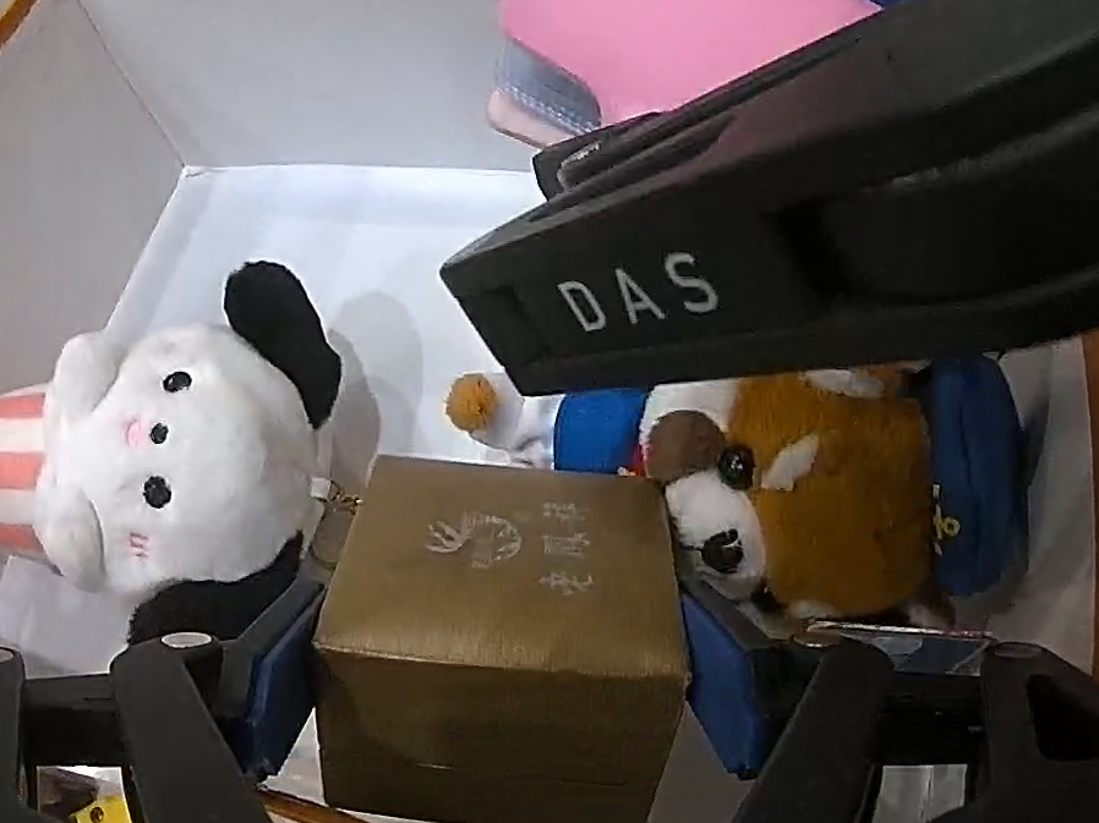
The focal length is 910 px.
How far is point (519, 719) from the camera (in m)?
0.125
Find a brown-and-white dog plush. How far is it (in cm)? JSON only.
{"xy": [823, 497], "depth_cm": 15.5}
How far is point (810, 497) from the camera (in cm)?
15.6
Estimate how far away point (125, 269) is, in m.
0.323
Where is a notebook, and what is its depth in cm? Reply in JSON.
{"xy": [663, 20], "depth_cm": 14.7}
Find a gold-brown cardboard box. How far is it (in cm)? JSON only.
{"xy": [504, 607], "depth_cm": 13.2}
